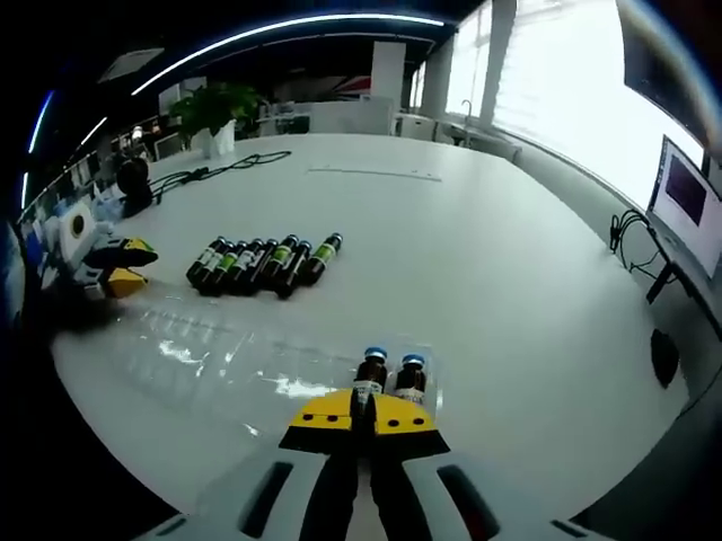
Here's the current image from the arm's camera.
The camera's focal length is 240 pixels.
the large white oval counter at pixel (474, 259) observed depth	26.3 cm
the potted plant at pixel (214, 113) depth (from camera)	52.9 cm
the surface at (212, 291) camera distance	19.6 cm
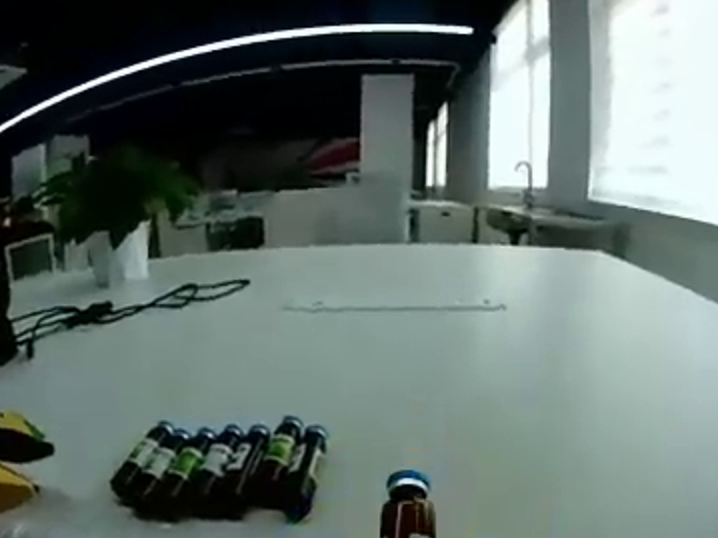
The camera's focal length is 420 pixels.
the surface at (139, 277) observed depth	90.3 cm
the brown blue-capped bottle at pixel (407, 535) depth (from camera)	10.1 cm
the surface at (631, 365) camera distance	34.8 cm
